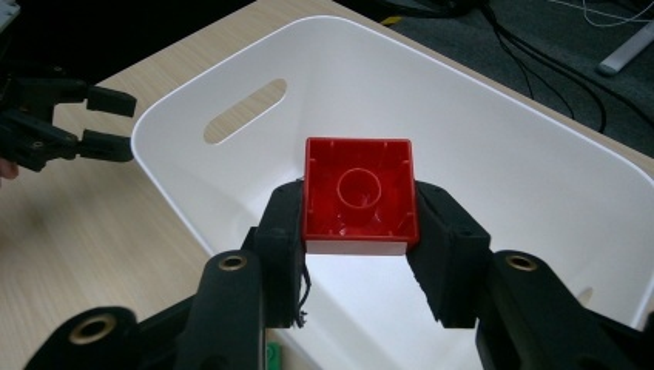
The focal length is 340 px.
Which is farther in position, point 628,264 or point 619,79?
point 619,79

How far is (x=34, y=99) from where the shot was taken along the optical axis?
0.28 m

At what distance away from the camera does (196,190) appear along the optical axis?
0.27m

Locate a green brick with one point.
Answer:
(272, 355)

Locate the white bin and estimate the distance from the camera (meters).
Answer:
(494, 131), 0.222 meters

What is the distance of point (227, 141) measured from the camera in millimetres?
271

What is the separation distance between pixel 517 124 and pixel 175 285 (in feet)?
0.98

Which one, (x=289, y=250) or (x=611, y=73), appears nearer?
(x=289, y=250)

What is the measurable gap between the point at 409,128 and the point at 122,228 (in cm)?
29.1

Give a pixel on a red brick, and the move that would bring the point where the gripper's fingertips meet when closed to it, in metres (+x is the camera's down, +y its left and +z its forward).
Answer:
(358, 193), offset (-0.004, -0.001, -0.008)

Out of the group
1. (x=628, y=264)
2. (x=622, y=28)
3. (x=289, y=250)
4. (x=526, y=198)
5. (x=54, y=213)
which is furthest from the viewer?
(x=622, y=28)

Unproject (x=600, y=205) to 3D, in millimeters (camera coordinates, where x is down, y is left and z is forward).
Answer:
(12, -158, 192)

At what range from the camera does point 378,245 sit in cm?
9.3

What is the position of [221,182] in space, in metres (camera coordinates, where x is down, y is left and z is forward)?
(-0.002, 0.091, 0.292)

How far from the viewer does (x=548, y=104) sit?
127.8 cm

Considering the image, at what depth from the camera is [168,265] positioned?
308 millimetres

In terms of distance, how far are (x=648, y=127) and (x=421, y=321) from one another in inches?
57.42

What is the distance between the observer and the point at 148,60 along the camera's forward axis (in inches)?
18.80

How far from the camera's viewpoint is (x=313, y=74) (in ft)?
0.97

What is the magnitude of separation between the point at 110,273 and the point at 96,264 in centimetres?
1.9
